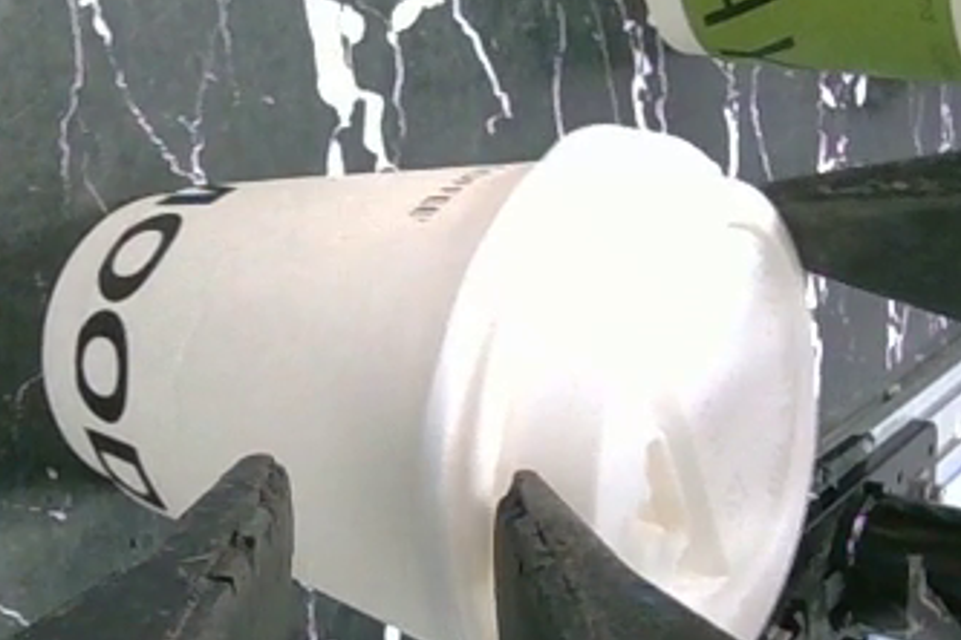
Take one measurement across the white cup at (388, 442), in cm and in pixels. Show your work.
Actual size ~ 12.3 cm
Endpoints: (119, 484), (815, 378)
Size in pixels = sqrt((815 - 119)**2 + (484 - 378)**2) = 704 px
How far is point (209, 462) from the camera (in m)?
0.20
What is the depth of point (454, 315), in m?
0.16
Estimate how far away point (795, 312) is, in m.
0.20
